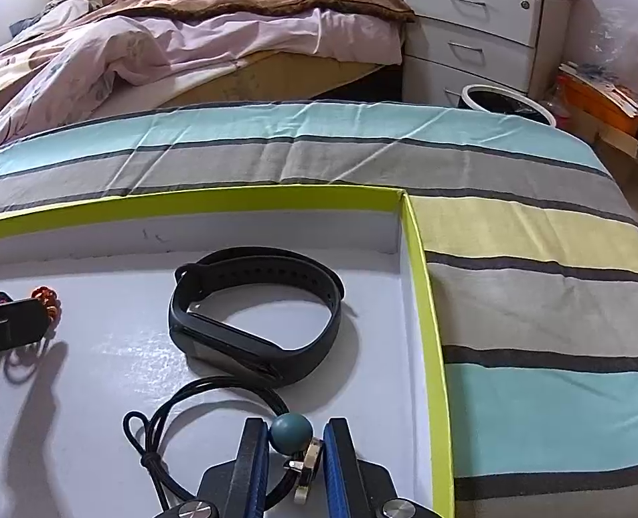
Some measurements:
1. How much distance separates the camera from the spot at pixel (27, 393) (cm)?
13.6
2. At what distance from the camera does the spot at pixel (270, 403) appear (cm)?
13.2
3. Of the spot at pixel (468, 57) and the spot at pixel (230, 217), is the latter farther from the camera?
no
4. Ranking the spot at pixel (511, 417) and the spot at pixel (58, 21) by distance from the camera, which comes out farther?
spot at pixel (58, 21)
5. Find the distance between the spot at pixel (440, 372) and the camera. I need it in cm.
10.8
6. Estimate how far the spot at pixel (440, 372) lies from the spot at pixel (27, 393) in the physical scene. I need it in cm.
16.2
